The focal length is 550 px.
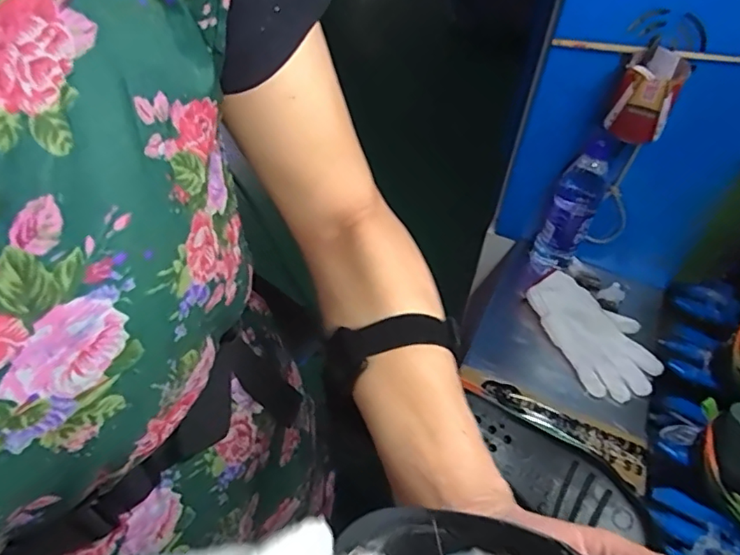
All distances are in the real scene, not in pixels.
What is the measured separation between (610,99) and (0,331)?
0.704m

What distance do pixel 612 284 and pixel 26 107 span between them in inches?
32.39

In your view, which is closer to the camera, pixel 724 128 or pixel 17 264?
pixel 17 264

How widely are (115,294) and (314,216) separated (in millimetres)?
174

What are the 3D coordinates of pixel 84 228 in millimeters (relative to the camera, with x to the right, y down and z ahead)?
(-95, -16, 185)

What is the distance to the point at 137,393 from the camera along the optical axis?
9.22 inches

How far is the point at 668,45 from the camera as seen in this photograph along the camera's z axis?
2.117ft

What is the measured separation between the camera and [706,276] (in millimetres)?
854

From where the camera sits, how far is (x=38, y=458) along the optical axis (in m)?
0.221

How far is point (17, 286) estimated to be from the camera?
0.566ft

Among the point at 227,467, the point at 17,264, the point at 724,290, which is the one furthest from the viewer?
the point at 724,290

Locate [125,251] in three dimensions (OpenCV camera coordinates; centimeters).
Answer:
(-8.7, -0.9, 19.9)

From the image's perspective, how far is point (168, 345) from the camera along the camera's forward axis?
0.238 meters

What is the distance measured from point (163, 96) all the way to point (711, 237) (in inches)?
32.40

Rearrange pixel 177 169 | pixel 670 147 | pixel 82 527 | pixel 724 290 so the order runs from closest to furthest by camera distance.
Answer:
pixel 177 169
pixel 82 527
pixel 670 147
pixel 724 290

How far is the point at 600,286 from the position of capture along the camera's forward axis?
2.800ft

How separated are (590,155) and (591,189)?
0.075 metres

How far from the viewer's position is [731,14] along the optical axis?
828 mm

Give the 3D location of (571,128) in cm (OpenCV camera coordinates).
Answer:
(27.8, -20.6, 75.8)

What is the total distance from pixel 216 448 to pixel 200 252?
18.3cm

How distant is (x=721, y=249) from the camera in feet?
2.661

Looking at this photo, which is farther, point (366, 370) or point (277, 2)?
point (366, 370)

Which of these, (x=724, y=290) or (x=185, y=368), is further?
(x=724, y=290)
